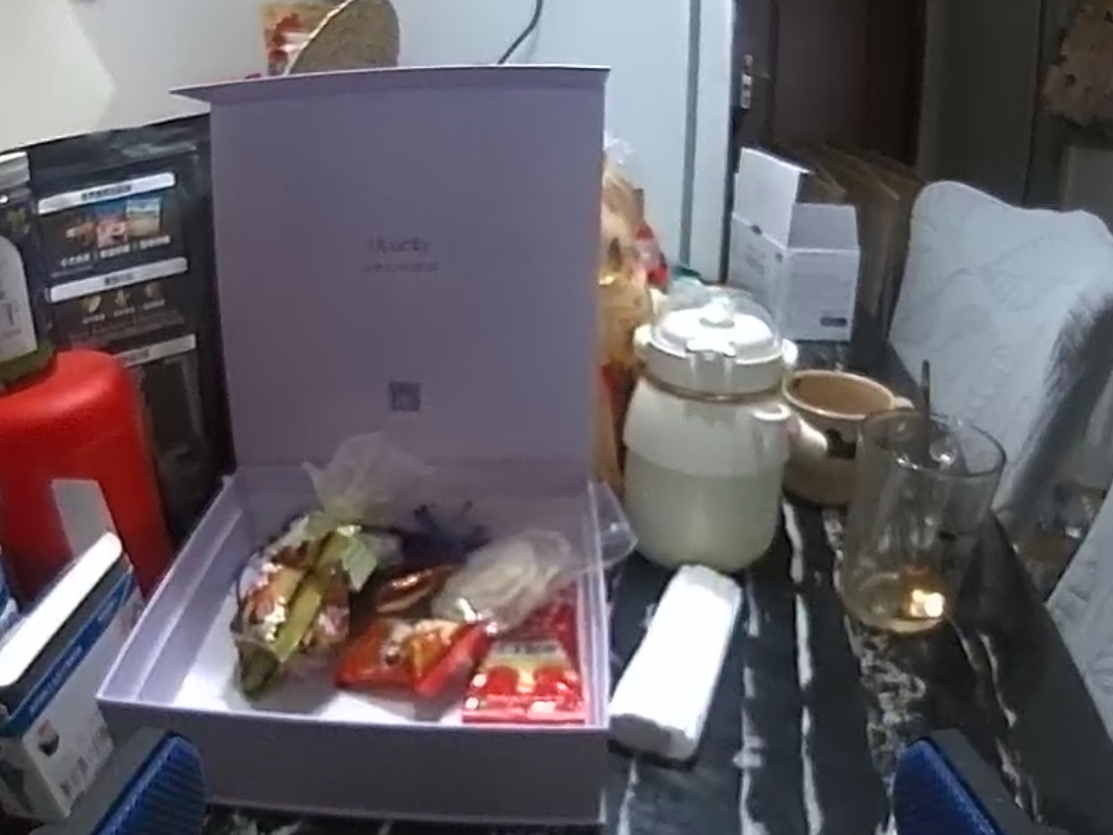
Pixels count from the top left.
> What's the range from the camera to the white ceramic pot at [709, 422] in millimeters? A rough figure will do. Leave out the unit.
457
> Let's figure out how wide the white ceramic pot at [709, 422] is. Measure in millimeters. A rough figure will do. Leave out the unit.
93
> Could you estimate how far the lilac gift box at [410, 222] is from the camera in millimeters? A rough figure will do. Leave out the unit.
452
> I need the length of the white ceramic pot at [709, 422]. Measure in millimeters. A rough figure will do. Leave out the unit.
155
